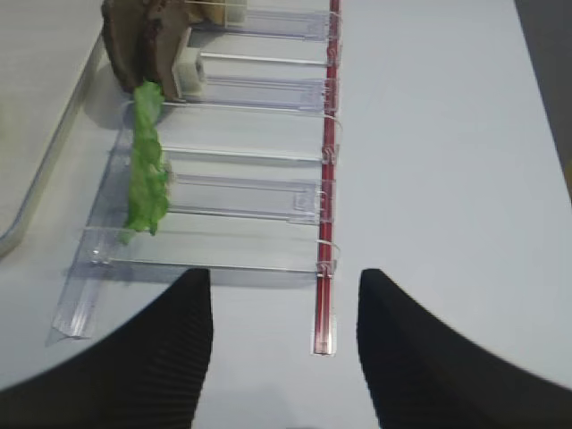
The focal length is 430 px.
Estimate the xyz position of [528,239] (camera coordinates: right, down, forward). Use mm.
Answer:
(192, 30, 352)

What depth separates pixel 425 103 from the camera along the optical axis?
422mm

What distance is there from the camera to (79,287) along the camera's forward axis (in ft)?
1.041

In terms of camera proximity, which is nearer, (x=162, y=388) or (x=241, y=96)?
(x=162, y=388)

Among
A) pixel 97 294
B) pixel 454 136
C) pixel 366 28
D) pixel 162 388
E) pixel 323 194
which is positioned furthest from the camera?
pixel 366 28

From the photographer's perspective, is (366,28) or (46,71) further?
(366,28)

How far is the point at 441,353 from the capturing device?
76mm

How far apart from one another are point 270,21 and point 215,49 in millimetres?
71

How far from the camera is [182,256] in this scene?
333 millimetres

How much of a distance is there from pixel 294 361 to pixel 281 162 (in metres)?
0.166

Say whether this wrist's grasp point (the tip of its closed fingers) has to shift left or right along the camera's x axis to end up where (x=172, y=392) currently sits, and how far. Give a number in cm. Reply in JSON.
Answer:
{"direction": "left", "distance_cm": 2.2}

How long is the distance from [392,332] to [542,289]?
0.298 metres

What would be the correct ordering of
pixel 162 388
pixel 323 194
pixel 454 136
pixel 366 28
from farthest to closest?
pixel 366 28 → pixel 454 136 → pixel 323 194 → pixel 162 388

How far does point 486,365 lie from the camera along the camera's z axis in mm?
72

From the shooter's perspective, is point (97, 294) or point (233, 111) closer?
point (97, 294)

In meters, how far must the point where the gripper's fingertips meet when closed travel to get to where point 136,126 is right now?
0.180

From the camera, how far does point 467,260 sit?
1.117 ft

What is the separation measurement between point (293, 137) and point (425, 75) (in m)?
0.157

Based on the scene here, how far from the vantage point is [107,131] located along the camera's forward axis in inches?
15.35

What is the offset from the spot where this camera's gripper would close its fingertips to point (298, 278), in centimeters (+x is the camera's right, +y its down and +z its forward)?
(0.8, 3.3, 20.6)

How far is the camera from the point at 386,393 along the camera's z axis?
9.5 cm

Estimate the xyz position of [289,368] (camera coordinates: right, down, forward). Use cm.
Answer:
(0.0, 11.3, 29.5)

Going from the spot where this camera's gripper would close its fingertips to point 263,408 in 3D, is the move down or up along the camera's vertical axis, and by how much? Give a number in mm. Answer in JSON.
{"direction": "down", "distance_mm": 108}

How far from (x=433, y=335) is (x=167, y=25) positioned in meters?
0.336

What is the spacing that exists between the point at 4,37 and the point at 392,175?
407 millimetres

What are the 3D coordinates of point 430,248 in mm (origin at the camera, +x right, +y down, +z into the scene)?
(112, 38, 345)

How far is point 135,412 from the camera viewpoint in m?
0.064
